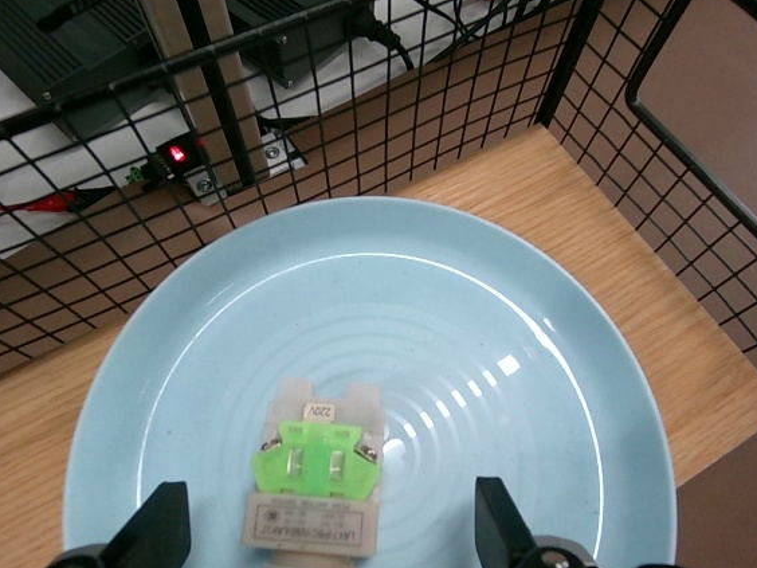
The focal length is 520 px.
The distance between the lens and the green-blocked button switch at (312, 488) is 148 mm.
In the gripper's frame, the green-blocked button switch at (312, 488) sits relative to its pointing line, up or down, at 9 mm up.
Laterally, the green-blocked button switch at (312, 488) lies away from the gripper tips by 5 mm left.
